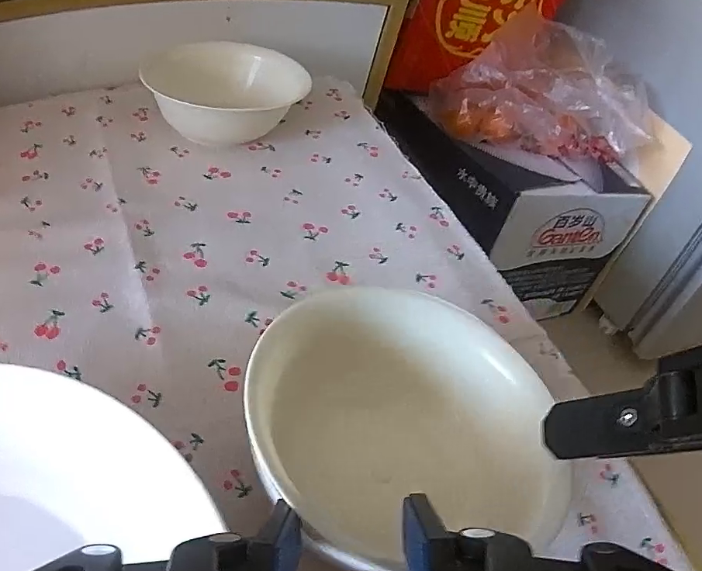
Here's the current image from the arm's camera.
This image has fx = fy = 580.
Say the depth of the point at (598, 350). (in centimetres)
roughly 80 cm
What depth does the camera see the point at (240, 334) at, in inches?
roughly 10 in
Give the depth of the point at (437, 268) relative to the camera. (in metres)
roughly 0.33 m
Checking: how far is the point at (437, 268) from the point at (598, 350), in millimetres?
roughly 579 mm
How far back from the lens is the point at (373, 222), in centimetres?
roughly 35 cm
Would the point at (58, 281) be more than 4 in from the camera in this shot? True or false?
true
